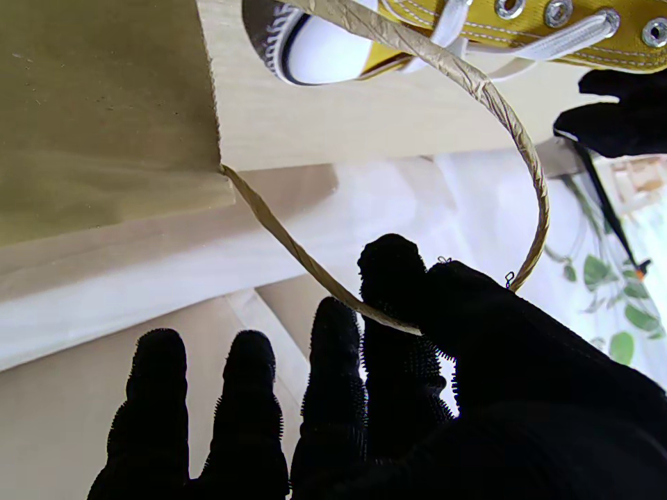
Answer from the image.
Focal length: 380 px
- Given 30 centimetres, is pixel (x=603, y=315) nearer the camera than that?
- nope
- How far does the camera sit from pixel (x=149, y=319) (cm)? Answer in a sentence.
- The camera is separated from pixel (x=149, y=319) by 37.2 centimetres.
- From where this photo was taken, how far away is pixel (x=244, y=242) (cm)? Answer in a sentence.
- The distance from the camera to pixel (x=244, y=242) comes out to 45.1 centimetres.
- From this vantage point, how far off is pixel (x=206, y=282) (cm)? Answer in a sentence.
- From where the picture was taken, pixel (x=206, y=282) is about 41.4 centimetres away.
